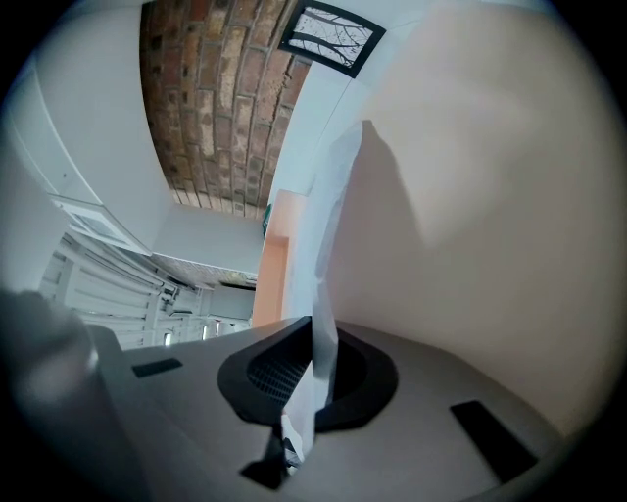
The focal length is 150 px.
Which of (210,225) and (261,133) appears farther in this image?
(210,225)

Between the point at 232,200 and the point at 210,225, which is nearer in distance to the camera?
the point at 210,225

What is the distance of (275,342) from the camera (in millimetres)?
70

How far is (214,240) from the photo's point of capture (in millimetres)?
524

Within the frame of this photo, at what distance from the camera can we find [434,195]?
0.061 m

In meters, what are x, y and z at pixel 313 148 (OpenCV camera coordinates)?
(-0.003, -0.249, 0.335)

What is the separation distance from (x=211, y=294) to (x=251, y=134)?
129.27 inches

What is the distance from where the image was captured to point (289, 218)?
0.959 feet

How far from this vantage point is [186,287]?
284.3 cm

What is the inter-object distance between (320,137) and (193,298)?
469.2cm

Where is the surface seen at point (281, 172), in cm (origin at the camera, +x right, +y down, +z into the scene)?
(-9.6, -22.3, 40.8)

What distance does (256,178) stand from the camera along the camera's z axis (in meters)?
0.519

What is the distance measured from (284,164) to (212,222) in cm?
40.2

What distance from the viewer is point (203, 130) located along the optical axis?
0.327 m

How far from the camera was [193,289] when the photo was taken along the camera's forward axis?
3.195 meters

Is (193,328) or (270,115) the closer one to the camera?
(270,115)

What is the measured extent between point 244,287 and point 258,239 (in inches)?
84.48

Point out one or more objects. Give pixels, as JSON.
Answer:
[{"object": "sheet", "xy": [328, 230]}]
